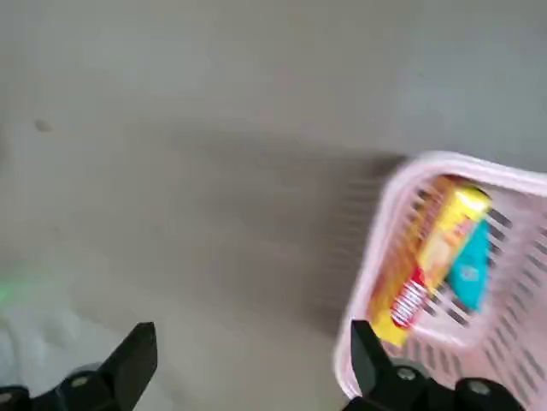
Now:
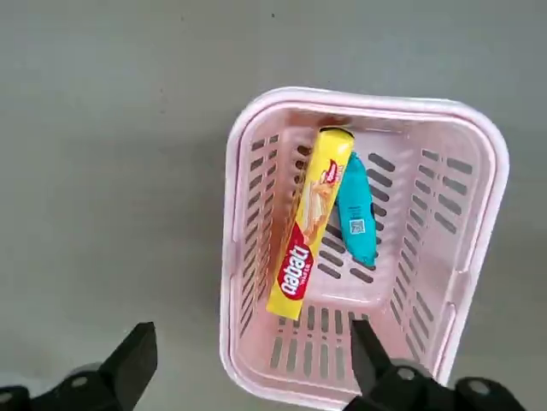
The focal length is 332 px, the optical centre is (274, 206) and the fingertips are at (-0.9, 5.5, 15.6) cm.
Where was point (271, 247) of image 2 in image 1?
[386, 276]
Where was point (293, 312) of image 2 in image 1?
[396, 339]
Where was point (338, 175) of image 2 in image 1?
[468, 229]
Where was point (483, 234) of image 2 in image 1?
out of view
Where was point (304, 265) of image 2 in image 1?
[418, 300]
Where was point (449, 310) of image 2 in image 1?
out of view
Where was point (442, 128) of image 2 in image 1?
out of view
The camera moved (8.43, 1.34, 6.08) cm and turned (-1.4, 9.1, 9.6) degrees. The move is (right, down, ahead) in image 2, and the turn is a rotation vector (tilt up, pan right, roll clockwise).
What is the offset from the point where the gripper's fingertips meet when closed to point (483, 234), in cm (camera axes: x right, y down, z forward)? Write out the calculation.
In image 1: out of view, so can't triangulate
Depth ≈ 23.8 cm
Right of the camera = (x - centre x) × depth / focal length = (483 - 274) × 23.8 / 332 = 15.0 cm
Down from the camera = (y - centre y) × depth / focal length = (234 - 206) × 23.8 / 332 = 2.0 cm
From the fingertips = (right, down, depth) - fingertips = (15.0, 2.0, 23.8) - (-0.9, 5.5, 15.6) = (15.9, -3.5, 8.2) cm
Would the fingertips close on that exact spot? no
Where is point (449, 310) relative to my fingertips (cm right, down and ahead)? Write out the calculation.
In image 1: out of view, so can't triangulate
Depth ≈ 26.5 cm
Right of the camera = (x - centre x) × depth / focal length = (449 - 274) × 26.5 / 332 = 14.0 cm
Down from the camera = (y - centre y) × depth / focal length = (310 - 206) × 26.5 / 332 = 8.3 cm
From the fingertips = (right, down, depth) - fingertips = (14.0, 8.3, 26.5) - (-0.9, 5.5, 15.6) = (14.9, 2.8, 10.9) cm
Would the fingertips close on that exact spot? no
